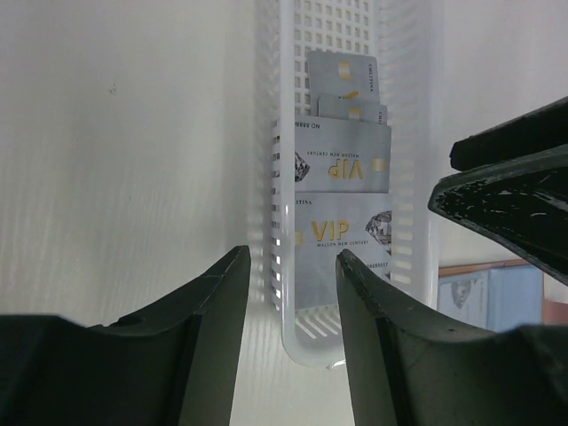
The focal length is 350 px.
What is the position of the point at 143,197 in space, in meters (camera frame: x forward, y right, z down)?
(0.179, -0.075, -0.008)

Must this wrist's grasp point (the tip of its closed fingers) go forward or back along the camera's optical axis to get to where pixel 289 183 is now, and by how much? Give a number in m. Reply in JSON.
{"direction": "forward", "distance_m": 0.032}

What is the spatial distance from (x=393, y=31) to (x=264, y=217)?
161 mm

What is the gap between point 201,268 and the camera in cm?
19.2

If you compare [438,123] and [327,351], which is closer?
[327,351]

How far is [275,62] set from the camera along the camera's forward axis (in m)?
0.206

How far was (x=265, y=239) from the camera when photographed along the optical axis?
207mm

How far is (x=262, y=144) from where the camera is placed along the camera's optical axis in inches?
8.02

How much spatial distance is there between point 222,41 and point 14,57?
0.320ft

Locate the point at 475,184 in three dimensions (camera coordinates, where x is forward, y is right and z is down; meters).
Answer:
(0.119, 0.065, -0.010)

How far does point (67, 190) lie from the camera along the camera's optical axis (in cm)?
16.5

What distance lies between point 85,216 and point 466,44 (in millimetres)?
294

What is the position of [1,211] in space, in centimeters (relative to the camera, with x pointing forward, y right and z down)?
(15.4, -12.9, -0.1)

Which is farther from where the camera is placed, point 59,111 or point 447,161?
point 447,161

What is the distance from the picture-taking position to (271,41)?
0.204 metres

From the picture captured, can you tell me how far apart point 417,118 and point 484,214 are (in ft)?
0.485

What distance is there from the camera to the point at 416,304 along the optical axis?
8.8 cm

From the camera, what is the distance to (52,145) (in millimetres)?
161

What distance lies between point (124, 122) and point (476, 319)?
0.287 m

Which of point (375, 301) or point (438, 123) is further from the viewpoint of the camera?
point (438, 123)

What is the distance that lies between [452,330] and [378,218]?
0.563 feet

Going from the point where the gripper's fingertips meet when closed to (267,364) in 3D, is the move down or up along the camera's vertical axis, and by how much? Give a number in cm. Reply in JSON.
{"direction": "down", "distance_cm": 7.1}

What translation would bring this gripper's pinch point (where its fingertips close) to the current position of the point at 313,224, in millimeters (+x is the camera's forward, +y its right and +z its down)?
(63, 14, -12)

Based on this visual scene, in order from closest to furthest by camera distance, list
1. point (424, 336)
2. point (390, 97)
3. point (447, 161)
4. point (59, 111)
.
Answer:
point (424, 336) < point (59, 111) < point (390, 97) < point (447, 161)

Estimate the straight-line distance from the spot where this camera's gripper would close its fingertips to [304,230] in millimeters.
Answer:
61

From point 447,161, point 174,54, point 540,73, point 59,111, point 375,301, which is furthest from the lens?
point 540,73

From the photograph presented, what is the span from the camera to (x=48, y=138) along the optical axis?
0.160 m
